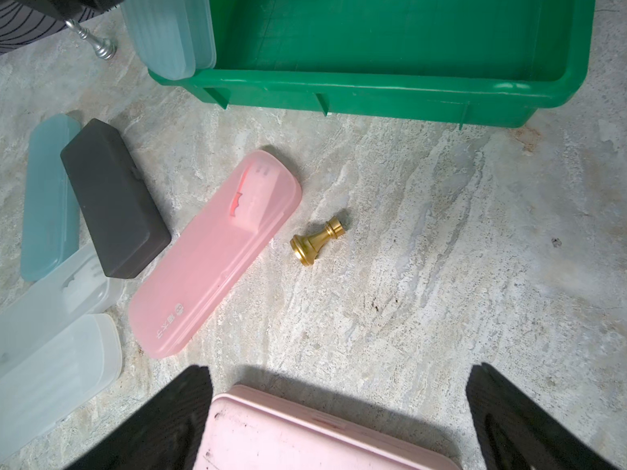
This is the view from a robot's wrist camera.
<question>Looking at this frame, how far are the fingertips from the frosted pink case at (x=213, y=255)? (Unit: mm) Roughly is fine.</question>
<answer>200</answer>
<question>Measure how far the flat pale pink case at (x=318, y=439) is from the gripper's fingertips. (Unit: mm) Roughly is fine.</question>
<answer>134</answer>
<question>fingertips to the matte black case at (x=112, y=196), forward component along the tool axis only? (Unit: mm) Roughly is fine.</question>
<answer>215</answer>
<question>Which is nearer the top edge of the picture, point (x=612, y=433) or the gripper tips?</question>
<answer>the gripper tips</answer>
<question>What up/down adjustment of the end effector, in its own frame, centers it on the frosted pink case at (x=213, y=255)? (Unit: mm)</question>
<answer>50 down</answer>
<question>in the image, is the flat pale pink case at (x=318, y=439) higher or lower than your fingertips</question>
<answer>lower</answer>
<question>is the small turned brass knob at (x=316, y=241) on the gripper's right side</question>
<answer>no</answer>
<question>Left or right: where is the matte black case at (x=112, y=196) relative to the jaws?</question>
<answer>left</answer>
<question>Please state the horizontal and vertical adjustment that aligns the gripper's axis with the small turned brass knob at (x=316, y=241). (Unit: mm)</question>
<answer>16 left; 27 down</answer>
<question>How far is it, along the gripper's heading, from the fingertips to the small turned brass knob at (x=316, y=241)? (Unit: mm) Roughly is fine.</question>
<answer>139</answer>
